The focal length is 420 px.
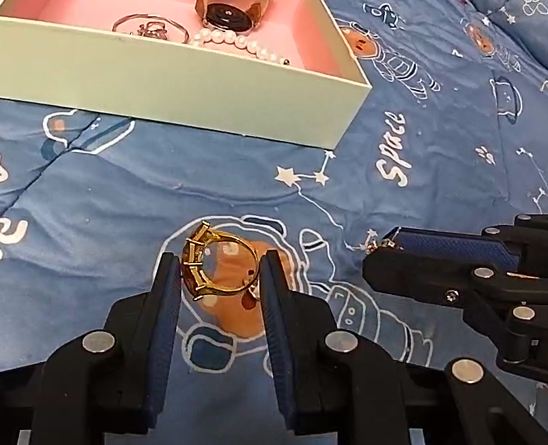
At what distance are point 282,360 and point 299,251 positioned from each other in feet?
0.36

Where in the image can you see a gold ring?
(200,268)

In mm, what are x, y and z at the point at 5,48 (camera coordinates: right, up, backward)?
(-125, 78, -154)

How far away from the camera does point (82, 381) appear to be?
0.223 feet

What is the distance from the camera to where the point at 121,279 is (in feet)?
0.50

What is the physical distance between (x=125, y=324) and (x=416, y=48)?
41.0cm

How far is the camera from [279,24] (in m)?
0.32

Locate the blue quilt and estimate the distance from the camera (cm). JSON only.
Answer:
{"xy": [87, 202], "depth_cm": 16.5}

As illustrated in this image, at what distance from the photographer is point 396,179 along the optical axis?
252mm

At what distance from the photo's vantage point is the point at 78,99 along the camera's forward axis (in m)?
0.19

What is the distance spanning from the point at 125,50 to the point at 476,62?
40.6cm

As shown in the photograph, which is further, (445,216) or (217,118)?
(445,216)

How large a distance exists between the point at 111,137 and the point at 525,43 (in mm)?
610

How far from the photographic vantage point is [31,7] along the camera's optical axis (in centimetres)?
19.8

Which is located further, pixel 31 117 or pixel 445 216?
pixel 445 216

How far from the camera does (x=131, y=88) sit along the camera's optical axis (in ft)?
0.62

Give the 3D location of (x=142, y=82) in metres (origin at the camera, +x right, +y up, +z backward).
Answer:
(-0.063, 0.067, -0.186)

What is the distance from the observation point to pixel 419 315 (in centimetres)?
19.4

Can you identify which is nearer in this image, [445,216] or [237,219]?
[237,219]
